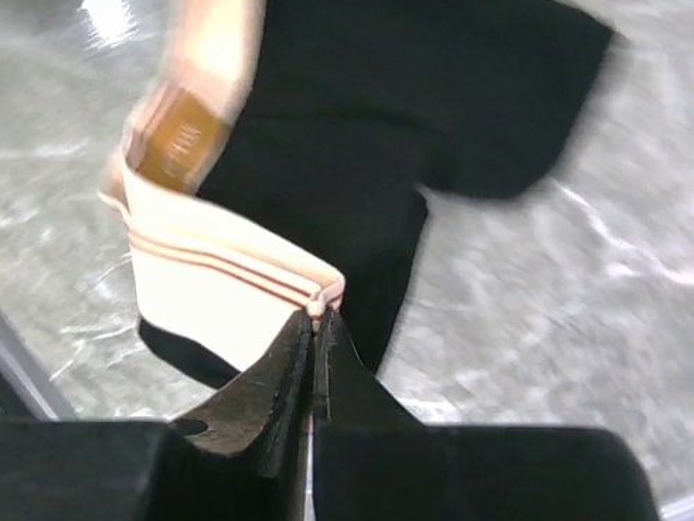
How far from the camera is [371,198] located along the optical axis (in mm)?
278

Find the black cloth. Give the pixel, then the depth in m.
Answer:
[397,88], 0.270 m

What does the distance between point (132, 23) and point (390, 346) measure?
0.214m

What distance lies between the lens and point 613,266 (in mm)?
318

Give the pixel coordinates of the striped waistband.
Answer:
[230,269]

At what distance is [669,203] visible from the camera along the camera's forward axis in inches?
12.11

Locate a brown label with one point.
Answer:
[179, 138]

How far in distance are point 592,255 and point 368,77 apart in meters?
0.161

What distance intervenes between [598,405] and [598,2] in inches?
9.16

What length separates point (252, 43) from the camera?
0.260 meters

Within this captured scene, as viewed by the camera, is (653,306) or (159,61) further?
(653,306)

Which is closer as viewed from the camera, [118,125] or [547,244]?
[118,125]

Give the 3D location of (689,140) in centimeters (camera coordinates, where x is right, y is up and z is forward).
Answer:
(18.2, 6.4, 29.6)

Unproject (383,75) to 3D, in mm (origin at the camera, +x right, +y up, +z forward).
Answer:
(17, 89, 267)

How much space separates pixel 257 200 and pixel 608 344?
225 millimetres

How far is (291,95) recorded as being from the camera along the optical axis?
0.877 feet

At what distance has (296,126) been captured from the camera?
269 millimetres

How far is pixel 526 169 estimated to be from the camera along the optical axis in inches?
11.55

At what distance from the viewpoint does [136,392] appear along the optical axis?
0.326 meters

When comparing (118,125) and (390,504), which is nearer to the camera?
(390,504)
